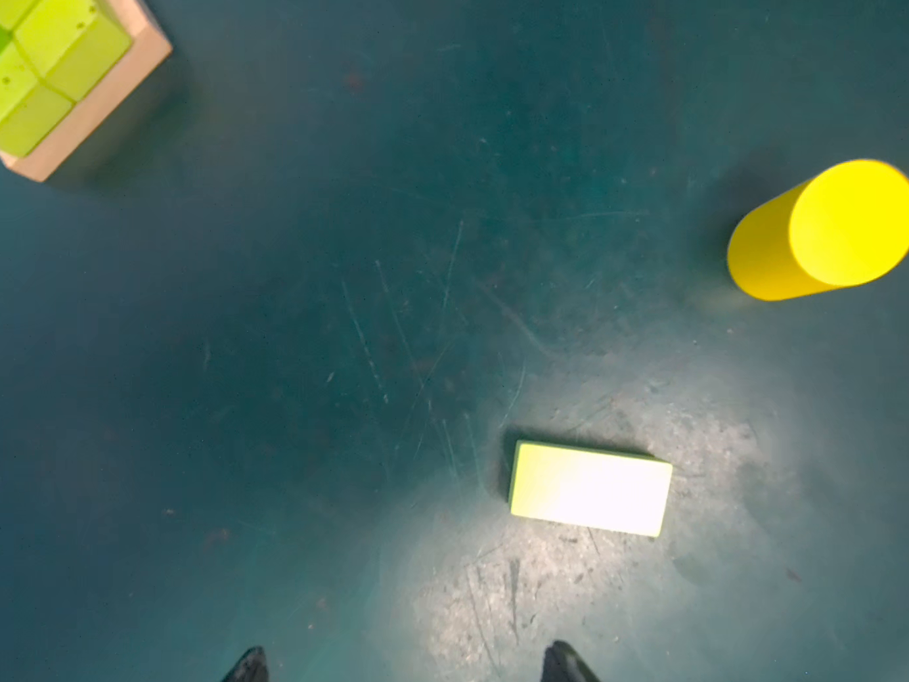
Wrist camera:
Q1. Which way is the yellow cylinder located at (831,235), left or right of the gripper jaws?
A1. The yellow cylinder located at (831,235)? right.

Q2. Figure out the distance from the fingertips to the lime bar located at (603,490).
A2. Approximately 9.1 cm.

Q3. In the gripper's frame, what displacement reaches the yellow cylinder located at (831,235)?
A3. Shift 11.5 cm right, 7.2 cm up and 6.1 cm forward.

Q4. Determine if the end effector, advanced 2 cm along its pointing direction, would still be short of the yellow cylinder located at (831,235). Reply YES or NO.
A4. YES

